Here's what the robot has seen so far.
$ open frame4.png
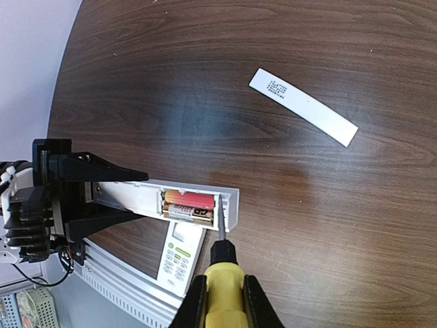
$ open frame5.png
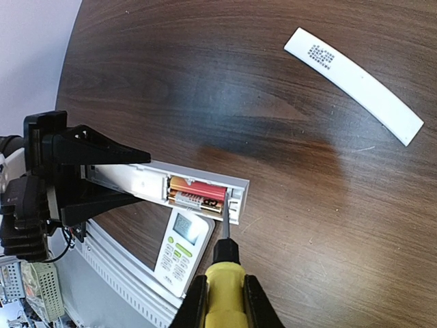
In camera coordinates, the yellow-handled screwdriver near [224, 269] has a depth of 9.3 cm.
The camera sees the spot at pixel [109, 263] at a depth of 39.1 cm.
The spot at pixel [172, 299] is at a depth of 31.2 cm.
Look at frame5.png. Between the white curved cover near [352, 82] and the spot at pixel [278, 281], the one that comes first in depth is the white curved cover near [352, 82].
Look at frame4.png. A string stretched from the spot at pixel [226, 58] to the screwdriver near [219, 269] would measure 30.1 cm.
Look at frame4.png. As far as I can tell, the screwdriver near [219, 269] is 9.2 cm from the camera.
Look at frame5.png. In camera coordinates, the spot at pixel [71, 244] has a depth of 48.8 cm.
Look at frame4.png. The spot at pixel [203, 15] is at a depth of 33.7 cm.
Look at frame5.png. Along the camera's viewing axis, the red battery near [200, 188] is 16.3 cm out.
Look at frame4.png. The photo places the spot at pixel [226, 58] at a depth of 31.8 cm.
